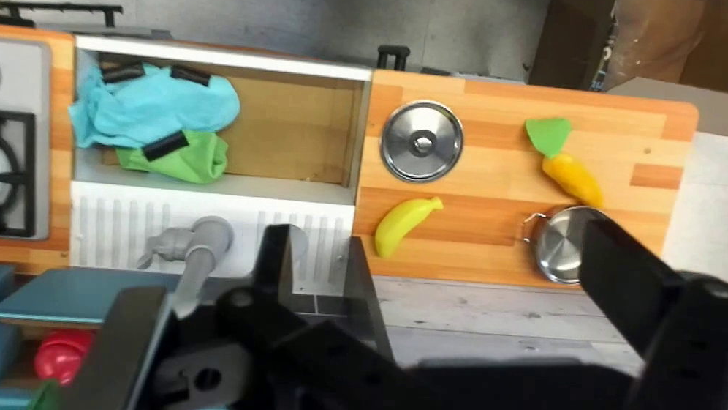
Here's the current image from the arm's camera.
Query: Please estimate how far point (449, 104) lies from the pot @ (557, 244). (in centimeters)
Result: 21.5 cm
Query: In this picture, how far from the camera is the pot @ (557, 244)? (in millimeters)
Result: 656 mm
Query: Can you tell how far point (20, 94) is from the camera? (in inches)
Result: 22.6 in
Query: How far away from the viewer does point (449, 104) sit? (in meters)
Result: 0.615 m
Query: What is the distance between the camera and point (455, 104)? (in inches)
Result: 24.2 in
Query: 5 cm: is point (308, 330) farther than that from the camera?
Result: yes
